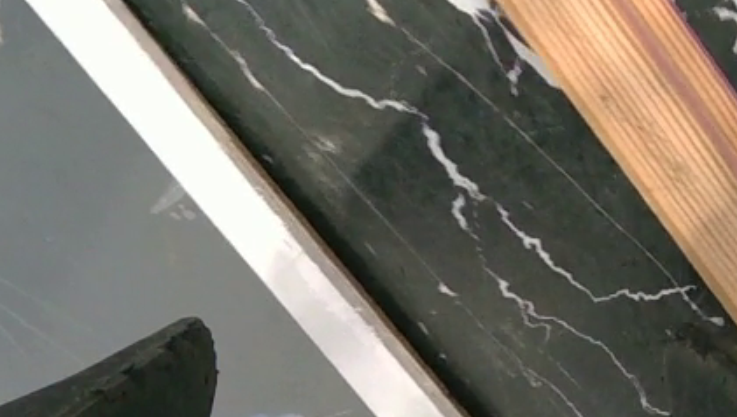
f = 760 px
From where this photo was taken, how far away is pixel (x=461, y=41)? Measure in m.
0.148
Quick one: depth of pixel (x=357, y=37)? Measure in m.
0.156
Given 0.2 metres, is pixel (x=666, y=193) nearer the camera than that?
Yes.
distance camera pixel (x=373, y=325)
Measure in m.
0.178
How far do you reckon pixel (x=237, y=109) is from pixel (x=373, y=325)? Measure in m.
0.058
